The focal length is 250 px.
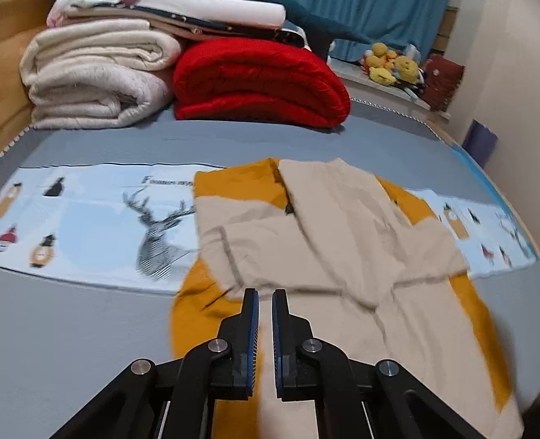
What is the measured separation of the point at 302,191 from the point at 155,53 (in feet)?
1.930

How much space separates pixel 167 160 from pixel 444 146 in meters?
1.330

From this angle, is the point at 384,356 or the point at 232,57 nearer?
the point at 384,356

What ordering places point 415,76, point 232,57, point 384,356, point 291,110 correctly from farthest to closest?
point 415,76, point 291,110, point 232,57, point 384,356

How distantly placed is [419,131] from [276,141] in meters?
0.938

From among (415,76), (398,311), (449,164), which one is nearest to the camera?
(398,311)

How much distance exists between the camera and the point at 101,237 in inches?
13.93

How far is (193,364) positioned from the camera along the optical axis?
0.063m

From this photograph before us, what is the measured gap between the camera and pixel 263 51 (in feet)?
1.839

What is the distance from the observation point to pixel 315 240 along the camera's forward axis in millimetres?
421

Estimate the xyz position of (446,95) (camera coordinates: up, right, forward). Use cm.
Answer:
(76.3, 106.5, 109.3)

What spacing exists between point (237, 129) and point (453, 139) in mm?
1217

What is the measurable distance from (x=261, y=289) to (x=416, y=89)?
5.156ft

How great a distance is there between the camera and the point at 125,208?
0.409 meters

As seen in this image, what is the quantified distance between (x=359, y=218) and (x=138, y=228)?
420mm

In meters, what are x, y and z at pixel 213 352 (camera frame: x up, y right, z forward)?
(-0.042, -0.018, 0.070)

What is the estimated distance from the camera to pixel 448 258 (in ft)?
1.421

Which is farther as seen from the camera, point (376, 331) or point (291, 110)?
point (291, 110)

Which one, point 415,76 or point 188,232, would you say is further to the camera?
point 415,76

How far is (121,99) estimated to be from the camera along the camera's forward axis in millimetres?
574

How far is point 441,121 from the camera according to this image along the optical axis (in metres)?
1.243

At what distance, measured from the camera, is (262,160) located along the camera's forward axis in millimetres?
594

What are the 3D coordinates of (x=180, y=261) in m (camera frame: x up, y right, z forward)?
(-0.063, -0.136, 0.361)
